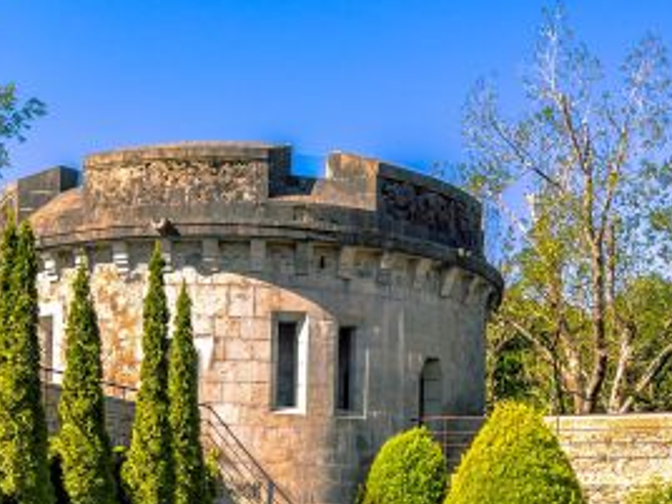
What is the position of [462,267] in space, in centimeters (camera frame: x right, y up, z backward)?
(222, -28, -2353)

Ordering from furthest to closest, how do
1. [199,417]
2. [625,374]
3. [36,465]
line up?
[625,374]
[199,417]
[36,465]

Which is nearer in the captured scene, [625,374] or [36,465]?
[36,465]

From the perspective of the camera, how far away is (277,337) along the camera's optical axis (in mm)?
21953

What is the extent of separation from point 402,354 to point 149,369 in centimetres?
454

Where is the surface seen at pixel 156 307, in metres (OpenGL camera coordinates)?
(-2.86, -0.88, -20.93)

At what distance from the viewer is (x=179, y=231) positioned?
70.9ft

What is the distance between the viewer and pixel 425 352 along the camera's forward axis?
23.1 metres

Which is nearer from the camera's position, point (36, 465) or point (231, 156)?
point (36, 465)

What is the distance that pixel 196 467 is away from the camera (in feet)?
68.7

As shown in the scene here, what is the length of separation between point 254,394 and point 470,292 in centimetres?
505

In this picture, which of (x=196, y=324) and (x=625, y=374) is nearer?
(x=196, y=324)

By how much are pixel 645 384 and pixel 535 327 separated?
6.22 metres

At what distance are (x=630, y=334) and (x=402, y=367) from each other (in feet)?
41.9

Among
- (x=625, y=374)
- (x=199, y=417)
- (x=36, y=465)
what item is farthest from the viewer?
(x=625, y=374)

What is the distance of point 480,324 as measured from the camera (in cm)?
2512

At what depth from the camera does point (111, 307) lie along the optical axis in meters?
22.4

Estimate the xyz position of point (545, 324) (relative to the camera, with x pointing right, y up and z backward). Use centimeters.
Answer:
(571, -201, -3650)

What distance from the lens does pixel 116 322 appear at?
22379 mm

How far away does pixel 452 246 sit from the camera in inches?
927

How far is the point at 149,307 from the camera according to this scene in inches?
823

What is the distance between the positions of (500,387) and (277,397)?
20810 mm

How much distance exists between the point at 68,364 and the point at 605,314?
1537 cm
